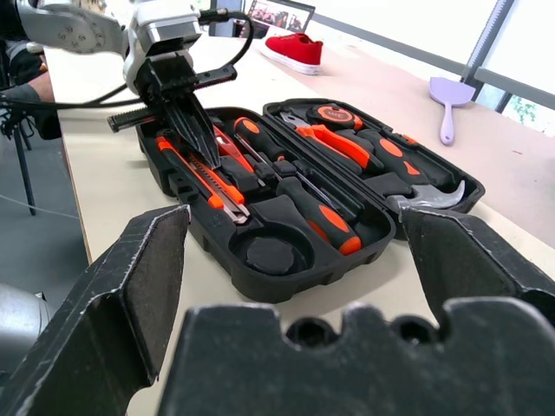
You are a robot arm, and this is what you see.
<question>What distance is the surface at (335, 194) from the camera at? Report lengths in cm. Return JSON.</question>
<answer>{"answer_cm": 30.0}</answer>
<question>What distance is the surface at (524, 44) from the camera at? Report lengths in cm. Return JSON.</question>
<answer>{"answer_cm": 71.9}</answer>
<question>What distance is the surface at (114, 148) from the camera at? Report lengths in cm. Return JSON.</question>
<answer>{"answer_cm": 35.2}</answer>
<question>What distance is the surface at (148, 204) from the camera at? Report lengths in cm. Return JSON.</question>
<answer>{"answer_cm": 28.6}</answer>
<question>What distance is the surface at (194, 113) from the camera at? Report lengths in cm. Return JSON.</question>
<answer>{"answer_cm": 31.4}</answer>
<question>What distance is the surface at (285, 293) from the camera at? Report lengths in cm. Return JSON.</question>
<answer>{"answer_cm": 21.8}</answer>
